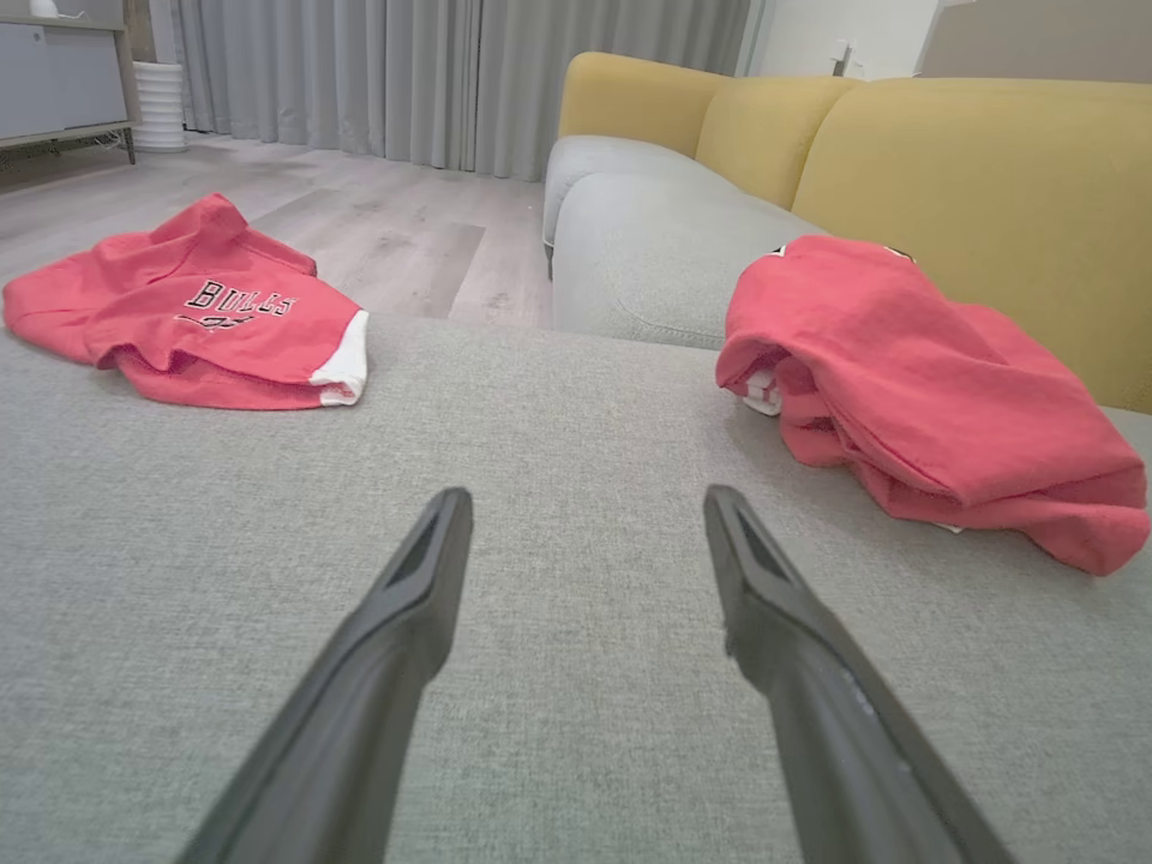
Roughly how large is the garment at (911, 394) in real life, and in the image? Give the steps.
Real size ≈ 20.4 cm
Endpoints: (736, 288), (1147, 536)
Size in pixels = √((1147 − 736)² + (536 − 288)²) = 480 px
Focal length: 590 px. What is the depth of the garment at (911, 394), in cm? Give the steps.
Depth = focal length × real size ÷ size in pixels = 590 × 20.4 ÷ 480 = 25.1 cm
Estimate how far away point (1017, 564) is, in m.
0.25
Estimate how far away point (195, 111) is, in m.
3.14
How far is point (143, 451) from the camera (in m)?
0.24
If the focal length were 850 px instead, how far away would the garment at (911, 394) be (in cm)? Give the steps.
Depth = focal length × real size ÷ size in pixels = 850 × 20.4 ÷ 480 = 36.1 cm
